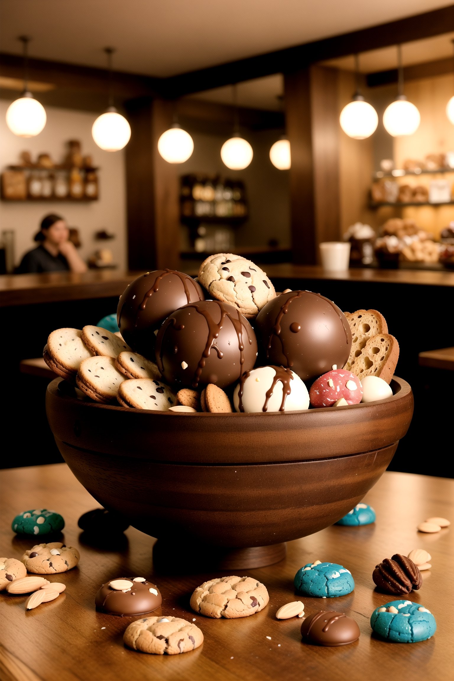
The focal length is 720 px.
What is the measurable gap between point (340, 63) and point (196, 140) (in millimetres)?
3307

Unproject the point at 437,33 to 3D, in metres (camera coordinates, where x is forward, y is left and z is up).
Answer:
(5.36, -1.58, 2.30)

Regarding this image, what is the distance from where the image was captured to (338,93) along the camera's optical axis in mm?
6617

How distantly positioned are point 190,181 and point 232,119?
3.47 feet

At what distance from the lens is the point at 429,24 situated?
538 cm

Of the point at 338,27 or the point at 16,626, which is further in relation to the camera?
the point at 338,27

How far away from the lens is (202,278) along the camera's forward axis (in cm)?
95

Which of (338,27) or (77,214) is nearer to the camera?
(338,27)

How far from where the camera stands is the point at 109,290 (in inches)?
141

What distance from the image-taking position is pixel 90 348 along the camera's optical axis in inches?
36.5

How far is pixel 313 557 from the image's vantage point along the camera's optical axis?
90 cm

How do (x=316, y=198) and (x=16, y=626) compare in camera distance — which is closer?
(x=16, y=626)

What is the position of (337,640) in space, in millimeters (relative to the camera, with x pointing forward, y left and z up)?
(673, -104, -282)

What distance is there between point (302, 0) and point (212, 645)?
16.5ft

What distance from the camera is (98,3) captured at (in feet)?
16.1

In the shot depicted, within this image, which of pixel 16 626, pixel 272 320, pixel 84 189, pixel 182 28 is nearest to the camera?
pixel 16 626

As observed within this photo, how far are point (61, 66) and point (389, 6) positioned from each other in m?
2.98

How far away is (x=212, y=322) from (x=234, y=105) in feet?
26.2

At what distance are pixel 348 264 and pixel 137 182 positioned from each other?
3919 mm

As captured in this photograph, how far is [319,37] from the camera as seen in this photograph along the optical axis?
6.02 metres

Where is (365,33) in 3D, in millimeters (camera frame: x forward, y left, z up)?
(5738, -1113, 2461)

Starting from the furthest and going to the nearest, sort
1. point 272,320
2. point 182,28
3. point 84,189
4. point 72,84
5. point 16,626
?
1. point 84,189
2. point 72,84
3. point 182,28
4. point 272,320
5. point 16,626

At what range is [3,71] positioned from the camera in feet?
20.1
